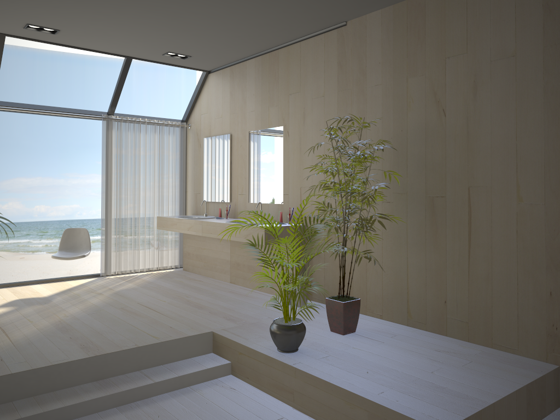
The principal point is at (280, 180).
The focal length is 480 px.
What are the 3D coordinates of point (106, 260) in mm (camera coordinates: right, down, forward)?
(-2244, 1033, 6277)

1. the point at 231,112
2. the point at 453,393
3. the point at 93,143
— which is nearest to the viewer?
the point at 453,393

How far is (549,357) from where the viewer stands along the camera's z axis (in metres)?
3.19

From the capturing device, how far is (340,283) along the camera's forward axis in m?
3.84

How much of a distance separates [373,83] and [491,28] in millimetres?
1119

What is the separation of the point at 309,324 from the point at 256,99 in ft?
9.14

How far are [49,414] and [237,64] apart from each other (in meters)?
4.37

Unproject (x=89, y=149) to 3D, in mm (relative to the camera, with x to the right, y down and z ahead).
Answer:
(-6200, -1042, 15795)

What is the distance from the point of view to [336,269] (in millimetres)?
4707

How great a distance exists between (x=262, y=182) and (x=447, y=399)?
11.2 ft

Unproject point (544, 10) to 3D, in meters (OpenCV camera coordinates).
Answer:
(1.78, -1.15, 3.25)

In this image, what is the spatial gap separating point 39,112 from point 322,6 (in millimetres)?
3623

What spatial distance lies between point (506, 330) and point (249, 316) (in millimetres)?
2102

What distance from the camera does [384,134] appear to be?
4273mm

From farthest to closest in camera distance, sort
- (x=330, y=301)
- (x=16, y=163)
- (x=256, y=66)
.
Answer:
(x=16, y=163), (x=256, y=66), (x=330, y=301)

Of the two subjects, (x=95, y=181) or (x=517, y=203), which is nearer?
(x=517, y=203)

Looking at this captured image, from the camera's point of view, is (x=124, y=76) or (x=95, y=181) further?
(x=95, y=181)

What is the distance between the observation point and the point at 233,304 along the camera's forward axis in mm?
4809

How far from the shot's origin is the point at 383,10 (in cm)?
431

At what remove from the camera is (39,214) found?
15.1m

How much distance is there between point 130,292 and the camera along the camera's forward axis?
536 cm

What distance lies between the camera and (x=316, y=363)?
125 inches

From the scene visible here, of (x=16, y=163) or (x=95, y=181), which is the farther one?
(x=95, y=181)
